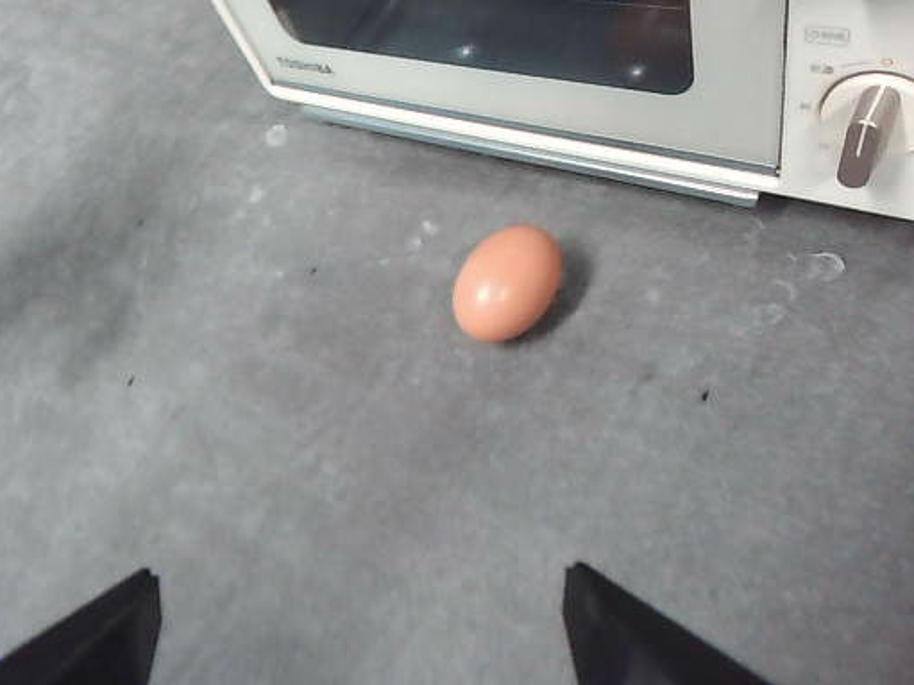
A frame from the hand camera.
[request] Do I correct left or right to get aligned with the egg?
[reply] right
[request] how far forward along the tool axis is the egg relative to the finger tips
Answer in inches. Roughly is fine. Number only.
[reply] 10
